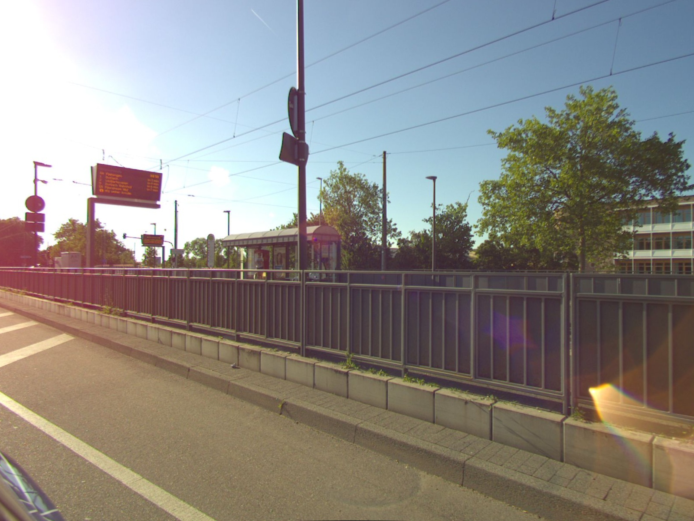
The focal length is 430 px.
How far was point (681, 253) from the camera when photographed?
6692cm

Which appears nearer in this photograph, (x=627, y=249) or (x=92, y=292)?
(x=92, y=292)

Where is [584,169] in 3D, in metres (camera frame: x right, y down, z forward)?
(14.18, -5.29, 25.39)

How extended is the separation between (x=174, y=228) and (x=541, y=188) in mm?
58138

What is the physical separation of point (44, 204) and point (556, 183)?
2485cm

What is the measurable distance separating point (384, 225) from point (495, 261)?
9.96m

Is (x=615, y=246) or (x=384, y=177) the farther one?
(x=384, y=177)

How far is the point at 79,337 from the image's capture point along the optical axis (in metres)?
8.73

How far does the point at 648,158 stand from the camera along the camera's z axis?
2256 cm

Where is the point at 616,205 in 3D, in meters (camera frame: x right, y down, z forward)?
(17.35, -3.44, 27.41)

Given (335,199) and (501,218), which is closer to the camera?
(501,218)

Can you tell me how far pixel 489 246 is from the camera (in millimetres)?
36188

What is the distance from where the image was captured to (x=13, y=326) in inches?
441

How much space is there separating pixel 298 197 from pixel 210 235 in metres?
26.3

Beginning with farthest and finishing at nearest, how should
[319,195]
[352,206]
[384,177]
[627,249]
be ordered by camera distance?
1. [352,206]
2. [319,195]
3. [384,177]
4. [627,249]

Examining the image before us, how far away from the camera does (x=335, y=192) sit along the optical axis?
1613 inches

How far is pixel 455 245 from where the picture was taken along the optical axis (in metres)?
35.3

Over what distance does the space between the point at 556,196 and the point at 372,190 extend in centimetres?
2000

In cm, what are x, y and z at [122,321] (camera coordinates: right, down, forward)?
(-435, 114, 851)

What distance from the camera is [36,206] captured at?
15.8m

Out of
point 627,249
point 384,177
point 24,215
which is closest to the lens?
point 24,215

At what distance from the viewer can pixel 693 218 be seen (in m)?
66.7

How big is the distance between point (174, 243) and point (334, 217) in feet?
130
